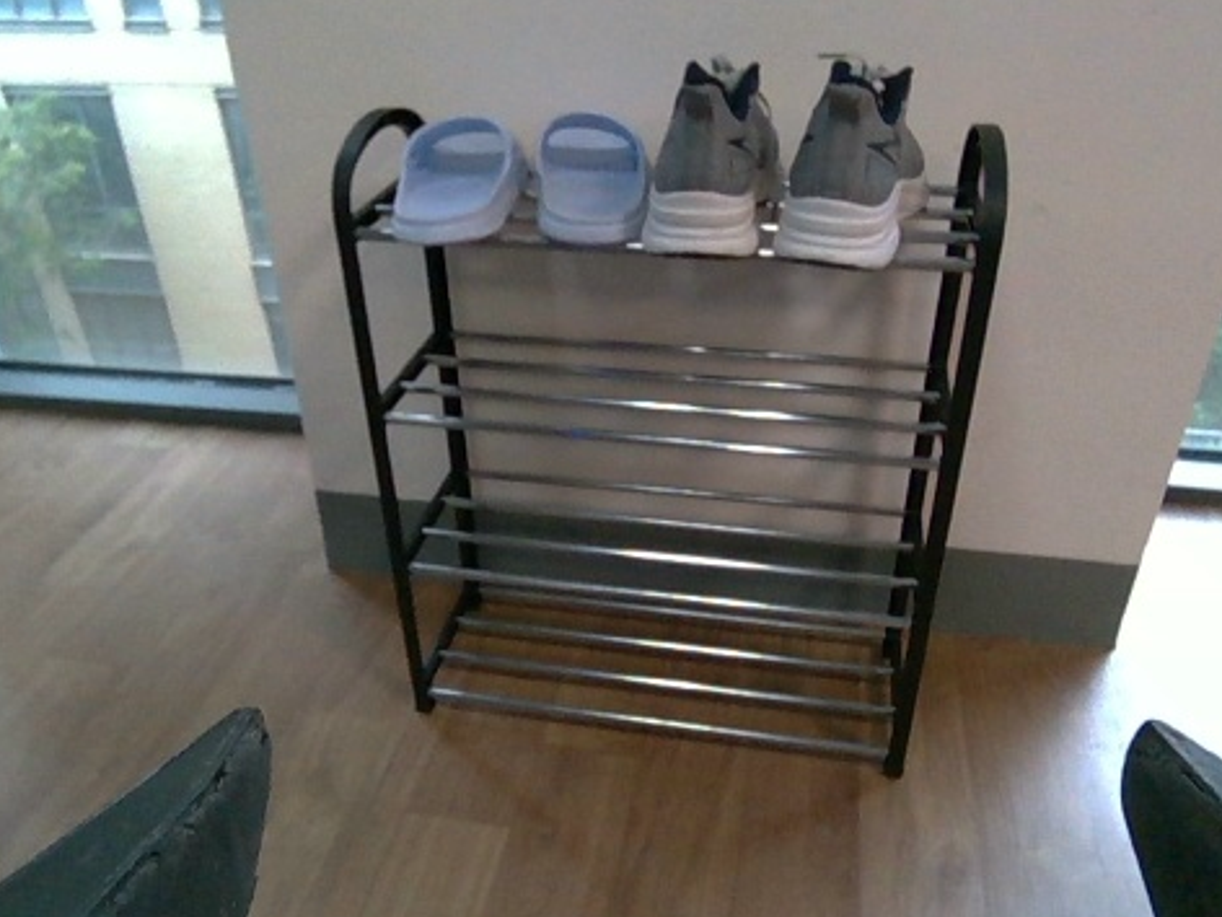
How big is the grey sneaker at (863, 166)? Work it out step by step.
Real size ~ 13.6 cm
Opposite edges: (840, 262), (887, 70)
Size in pixels = sqrt((887 - 840)**2 + (262 - 70)**2) = 198 px
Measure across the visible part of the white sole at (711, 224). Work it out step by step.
Real size ~ 8.3 cm
Opposite edges: (645, 224), (754, 224)
Size in pixels = 754 - 645 = 109 px
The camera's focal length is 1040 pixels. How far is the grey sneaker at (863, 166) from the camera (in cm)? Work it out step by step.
Distance from the camera = focal length * real size / size in pixels = 1040 * 13.6 / 198 = 71.4 cm
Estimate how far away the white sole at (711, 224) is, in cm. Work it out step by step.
Distance from the camera = focal length * real size / size in pixels = 1040 * 8.3 / 109 = 79.2 cm
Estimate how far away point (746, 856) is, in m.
0.958
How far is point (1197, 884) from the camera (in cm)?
8.8
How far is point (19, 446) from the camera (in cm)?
163.0
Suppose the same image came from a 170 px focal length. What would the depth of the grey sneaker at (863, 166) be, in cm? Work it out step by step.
Distance from the camera = focal length * real size / size in pixels = 170 * 13.6 / 198 = 11.7 cm
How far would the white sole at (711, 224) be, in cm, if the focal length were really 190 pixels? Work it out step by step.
Distance from the camera = focal length * real size / size in pixels = 190 * 8.3 / 109 = 14.5 cm
